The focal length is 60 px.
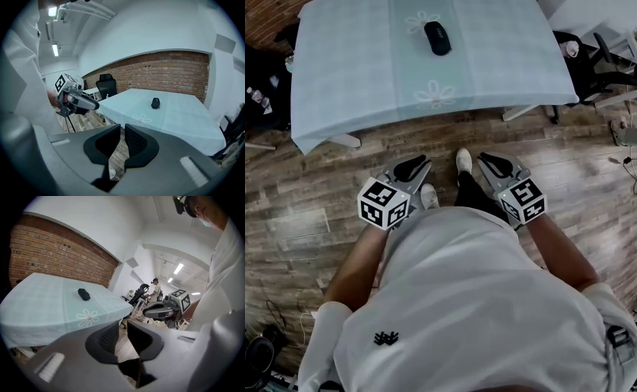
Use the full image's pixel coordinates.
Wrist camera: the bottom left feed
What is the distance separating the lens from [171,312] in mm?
168

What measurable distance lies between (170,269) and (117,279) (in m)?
3.986

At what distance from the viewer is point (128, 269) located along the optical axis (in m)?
1.496

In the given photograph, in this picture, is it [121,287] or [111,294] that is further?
[121,287]

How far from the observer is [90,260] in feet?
2.802

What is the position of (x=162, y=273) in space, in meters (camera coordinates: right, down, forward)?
(3.398, -1.709, 4.191)

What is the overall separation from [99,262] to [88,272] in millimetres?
285

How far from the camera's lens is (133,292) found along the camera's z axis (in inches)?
86.89

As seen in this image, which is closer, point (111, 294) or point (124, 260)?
point (111, 294)

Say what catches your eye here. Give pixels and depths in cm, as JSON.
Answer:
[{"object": "person", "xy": [155, 289], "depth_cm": 183.2}]

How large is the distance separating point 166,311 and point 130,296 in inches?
79.39

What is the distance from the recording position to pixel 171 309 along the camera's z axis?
164 mm

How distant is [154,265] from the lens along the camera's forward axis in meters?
3.558

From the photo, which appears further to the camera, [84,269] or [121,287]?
[121,287]

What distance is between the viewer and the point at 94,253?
0.846m

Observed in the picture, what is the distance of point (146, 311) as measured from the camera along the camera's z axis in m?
0.193

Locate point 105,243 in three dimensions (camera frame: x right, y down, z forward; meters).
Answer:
(-0.301, -0.841, 0.777)

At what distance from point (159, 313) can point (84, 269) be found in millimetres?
1144
